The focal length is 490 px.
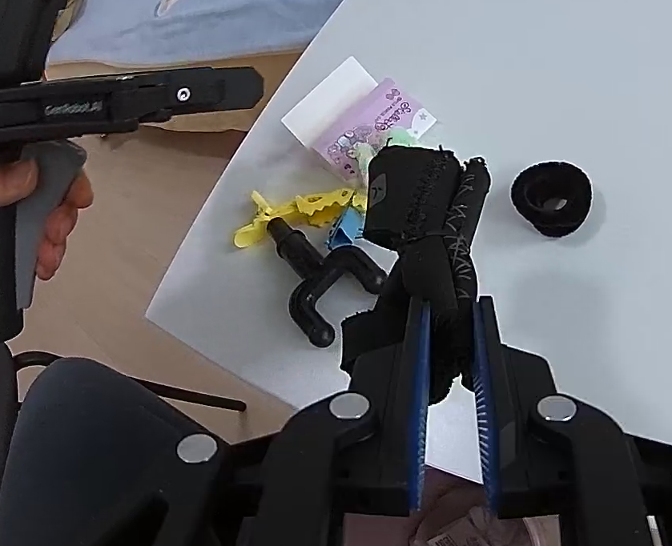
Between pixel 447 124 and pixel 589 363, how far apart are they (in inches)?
6.34

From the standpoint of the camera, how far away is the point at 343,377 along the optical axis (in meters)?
0.235

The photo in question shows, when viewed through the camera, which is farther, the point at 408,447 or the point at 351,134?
the point at 351,134

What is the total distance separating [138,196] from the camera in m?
1.350

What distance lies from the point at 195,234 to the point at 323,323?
143 millimetres

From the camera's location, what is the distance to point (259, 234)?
29.8 cm

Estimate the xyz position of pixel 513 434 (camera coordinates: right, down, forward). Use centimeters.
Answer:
(2.8, 2.8, 7.6)

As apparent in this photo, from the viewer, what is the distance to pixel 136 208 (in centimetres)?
132.8

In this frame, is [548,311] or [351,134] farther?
[351,134]

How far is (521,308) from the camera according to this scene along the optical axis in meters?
0.205

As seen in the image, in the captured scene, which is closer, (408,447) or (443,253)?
(408,447)

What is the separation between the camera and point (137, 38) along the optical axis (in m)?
0.864

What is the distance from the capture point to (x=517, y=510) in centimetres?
6.9

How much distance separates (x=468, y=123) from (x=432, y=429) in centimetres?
16.9

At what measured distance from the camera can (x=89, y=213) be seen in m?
1.477

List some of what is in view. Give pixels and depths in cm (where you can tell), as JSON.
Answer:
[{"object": "white counter", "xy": [647, 74], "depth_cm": 21.8}, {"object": "round black fabric ring", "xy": [551, 198]}]

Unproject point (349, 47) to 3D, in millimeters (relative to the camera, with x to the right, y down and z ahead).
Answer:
(6, -173, 355)

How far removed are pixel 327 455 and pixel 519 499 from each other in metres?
0.030
